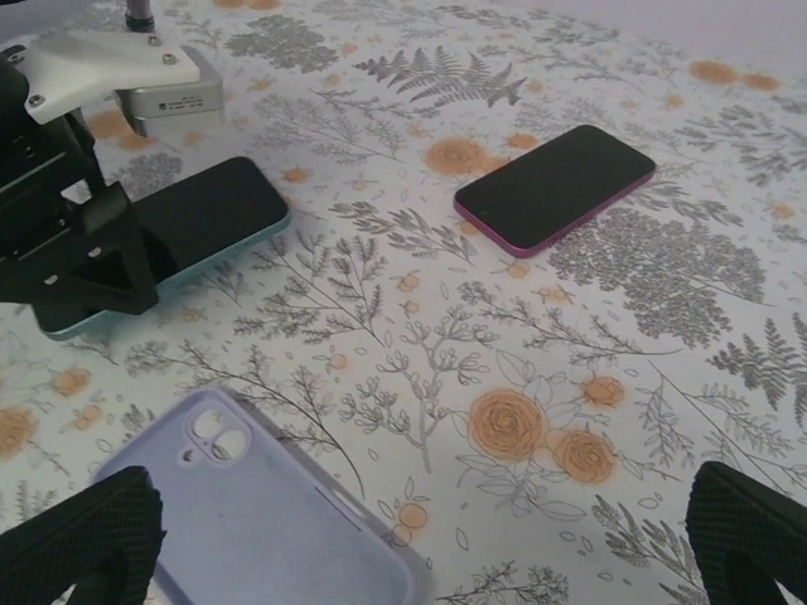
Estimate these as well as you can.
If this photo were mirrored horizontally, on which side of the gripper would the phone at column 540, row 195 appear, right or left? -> left
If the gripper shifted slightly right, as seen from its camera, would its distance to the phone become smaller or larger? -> smaller
